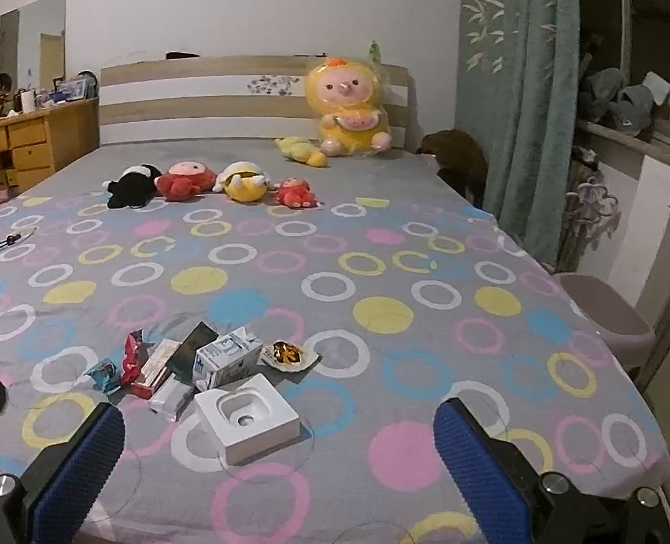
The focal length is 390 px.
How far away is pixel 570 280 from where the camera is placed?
87.8 cm

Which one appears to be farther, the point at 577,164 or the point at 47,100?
the point at 47,100

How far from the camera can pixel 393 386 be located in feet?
1.69

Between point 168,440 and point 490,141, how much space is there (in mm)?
1789

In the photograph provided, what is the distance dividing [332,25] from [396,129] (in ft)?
2.30

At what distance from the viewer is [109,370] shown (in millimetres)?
429

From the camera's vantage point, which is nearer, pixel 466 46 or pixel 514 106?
pixel 514 106

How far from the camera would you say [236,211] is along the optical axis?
3.478ft

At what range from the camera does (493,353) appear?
1.963 ft

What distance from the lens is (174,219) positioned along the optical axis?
980mm

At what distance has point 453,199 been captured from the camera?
134.1 centimetres

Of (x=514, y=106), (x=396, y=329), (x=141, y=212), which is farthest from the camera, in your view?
(x=514, y=106)

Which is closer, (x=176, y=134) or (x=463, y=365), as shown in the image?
(x=463, y=365)

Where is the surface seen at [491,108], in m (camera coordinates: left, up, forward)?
(-0.764, 0.781, 1.604)

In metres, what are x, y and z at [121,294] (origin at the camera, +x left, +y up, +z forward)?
(0.396, -0.038, 0.636)

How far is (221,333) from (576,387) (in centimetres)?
59.7

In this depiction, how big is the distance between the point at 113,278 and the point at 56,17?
7.361 ft

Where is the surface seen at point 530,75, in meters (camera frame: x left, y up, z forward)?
(-0.738, 0.724, 1.142)

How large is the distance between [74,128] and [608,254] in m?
2.62

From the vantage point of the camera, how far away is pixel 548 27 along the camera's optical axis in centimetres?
99.5

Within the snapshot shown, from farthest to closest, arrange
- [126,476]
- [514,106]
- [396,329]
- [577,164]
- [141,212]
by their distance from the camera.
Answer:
[514,106], [577,164], [141,212], [396,329], [126,476]

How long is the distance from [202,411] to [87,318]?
0.33 meters

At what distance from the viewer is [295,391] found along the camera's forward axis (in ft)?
1.61
